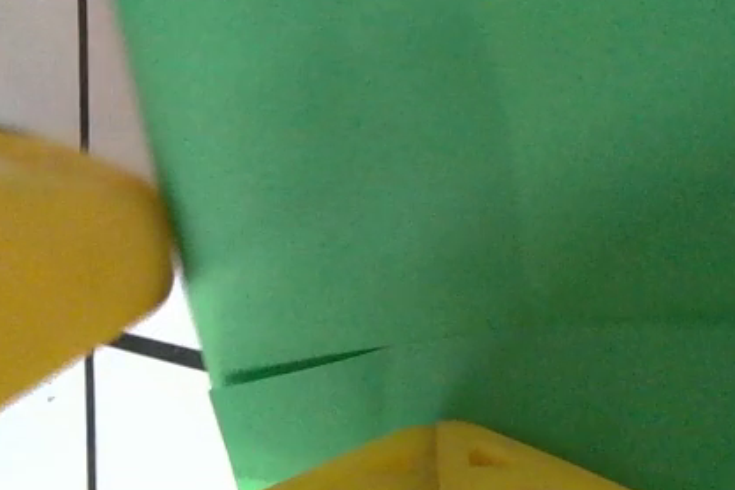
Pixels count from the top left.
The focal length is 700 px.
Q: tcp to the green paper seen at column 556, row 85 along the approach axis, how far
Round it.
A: 2 centimetres
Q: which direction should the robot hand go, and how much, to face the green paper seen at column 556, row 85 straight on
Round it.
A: Right by 2 centimetres, up by 5 centimetres
